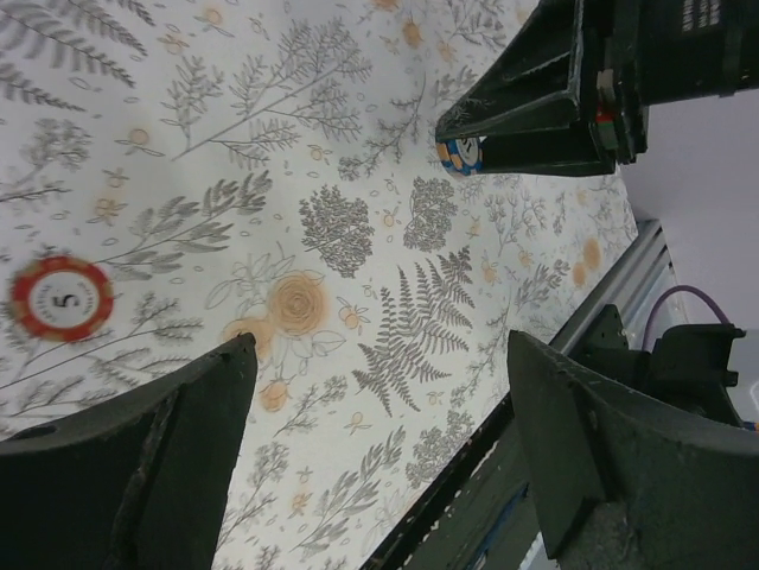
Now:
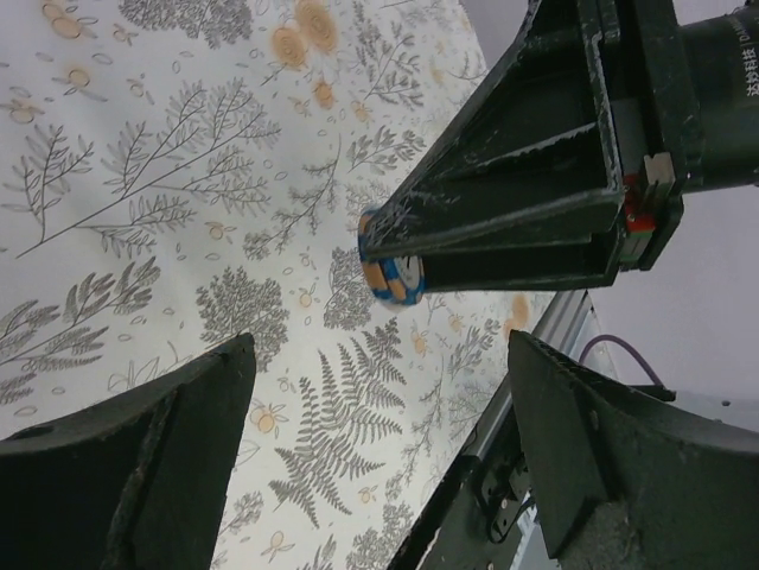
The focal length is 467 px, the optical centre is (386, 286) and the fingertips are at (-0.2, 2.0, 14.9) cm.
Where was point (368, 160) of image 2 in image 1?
[449, 98]
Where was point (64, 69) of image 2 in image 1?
[203, 9]
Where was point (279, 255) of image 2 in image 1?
[367, 179]
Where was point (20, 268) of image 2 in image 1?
[173, 170]
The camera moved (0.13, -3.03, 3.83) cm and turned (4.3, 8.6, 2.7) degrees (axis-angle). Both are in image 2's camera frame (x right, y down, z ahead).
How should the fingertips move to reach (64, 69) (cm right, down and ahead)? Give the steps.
Same point in image 1: (203, 9)
Lens distortion: small
Corrected for the turn = (203, 9) rotated by (-4.3, -8.6, -2.7) degrees = (113, 47)
Shift in x = 113 - 64 = 49 px
Pixels from centre = 113 - 386 = -273 px
Depth = (focal length · move right - pixels from centre · move ahead) / shift = (467 · 0.13 - (-273) · 3.83) / 49 = (60.71 - (-1045.59)) / 49 = 1106.3 / 49 = 22.6 cm
Right of the camera ≈ -15.8 cm
Down from the camera ≈ -10.7 cm
From the fingertips = (right, down, depth) - fingertips = (-15.8, -10.7, 22.6) - (-0.2, 2.0, 14.9) = (-15.6, -12.7, 7.7) cm
Between the fingers? no
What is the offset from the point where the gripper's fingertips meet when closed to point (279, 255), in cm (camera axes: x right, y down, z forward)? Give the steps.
Same point in image 1: (367, 179)
Lens distortion: small
Corrected for the turn = (367, 179) rotated by (-4.3, -8.6, -2.7) degrees = (292, 216)
Shift in y = 216 - 255 = -39 px
Pixels from centre = 216 - 286 = -70 px
Depth = (focal length · move down - pixels from centre · move ahead) / shift = (467 · (-3.03) - (-70) · 3.83) / (-39) = (-1415.01 - (-268.1)) / (-39) = -1146.91 / (-39) = 29.4 cm
Right of the camera = (x - centre x) · depth / focal length = (279 - 386) · 29.4 / 467 = -6.7 cm
Down from the camera = (y - centre y) · depth / focal length = (255 - 286) · 29.4 / 467 = -2.0 cm
From the fingertips = (right, down, depth) - fingertips = (-6.7, -2.0, 29.4) - (-0.2, 2.0, 14.9) = (-6.5, -4.0, 14.5) cm
Between the fingers? no
